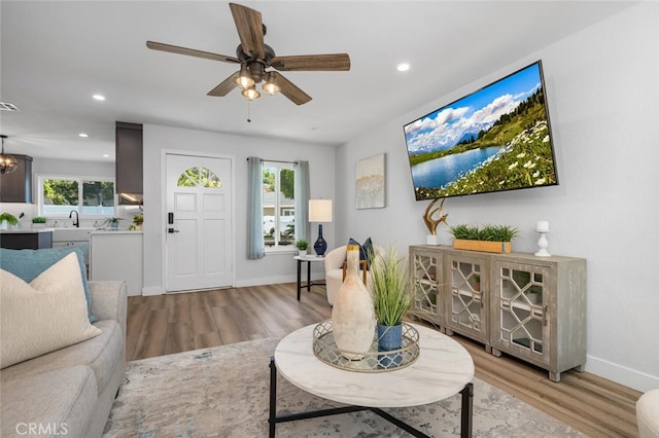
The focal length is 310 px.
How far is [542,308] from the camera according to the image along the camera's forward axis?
7.08ft

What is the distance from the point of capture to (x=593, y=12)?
2086mm

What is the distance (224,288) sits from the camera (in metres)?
4.96

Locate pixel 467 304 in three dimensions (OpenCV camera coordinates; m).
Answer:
(1.21, 0.75, 2.72)

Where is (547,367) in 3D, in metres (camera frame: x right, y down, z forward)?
(1.48, 1.01, 2.12)

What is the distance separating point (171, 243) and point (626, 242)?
503 cm

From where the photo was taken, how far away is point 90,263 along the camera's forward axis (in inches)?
169

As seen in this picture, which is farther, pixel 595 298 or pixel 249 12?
pixel 595 298

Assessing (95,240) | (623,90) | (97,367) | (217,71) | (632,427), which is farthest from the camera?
(95,240)

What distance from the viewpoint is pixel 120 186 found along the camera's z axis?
441 centimetres

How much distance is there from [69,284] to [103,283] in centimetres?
37

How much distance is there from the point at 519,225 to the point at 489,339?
1.00 m

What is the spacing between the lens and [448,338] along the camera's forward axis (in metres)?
1.63

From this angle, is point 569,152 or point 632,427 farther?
point 569,152

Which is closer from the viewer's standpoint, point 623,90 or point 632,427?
point 632,427

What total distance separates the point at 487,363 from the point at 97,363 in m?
2.46

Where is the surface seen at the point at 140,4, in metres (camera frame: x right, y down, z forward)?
(-1.21, -1.38, 2.01)

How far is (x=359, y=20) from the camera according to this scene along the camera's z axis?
85.0 inches

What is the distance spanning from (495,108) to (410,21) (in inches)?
38.5

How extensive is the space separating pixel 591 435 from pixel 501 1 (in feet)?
8.22

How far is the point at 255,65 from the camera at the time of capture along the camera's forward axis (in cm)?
202

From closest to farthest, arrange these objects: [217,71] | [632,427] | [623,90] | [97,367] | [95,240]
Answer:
[97,367], [632,427], [623,90], [217,71], [95,240]

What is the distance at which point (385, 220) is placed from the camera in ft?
14.6
